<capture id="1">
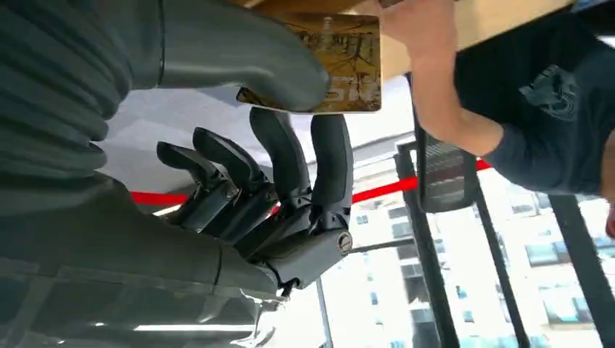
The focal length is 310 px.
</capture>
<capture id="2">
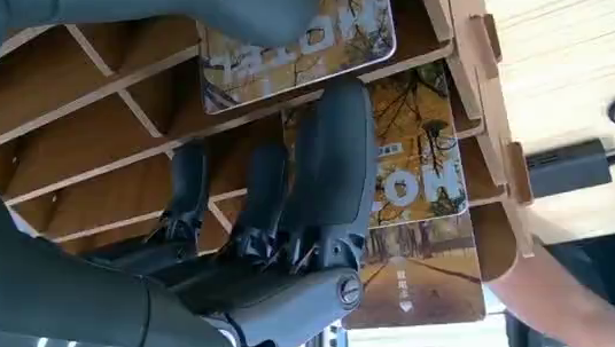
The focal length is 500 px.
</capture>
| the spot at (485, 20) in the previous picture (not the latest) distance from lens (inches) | 15.1 |
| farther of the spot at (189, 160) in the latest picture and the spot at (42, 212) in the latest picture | spot at (42, 212) in the latest picture |
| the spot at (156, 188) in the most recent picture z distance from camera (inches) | 7.1 |
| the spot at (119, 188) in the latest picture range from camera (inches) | 7.4 |
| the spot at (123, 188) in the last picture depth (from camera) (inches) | 7.4 |
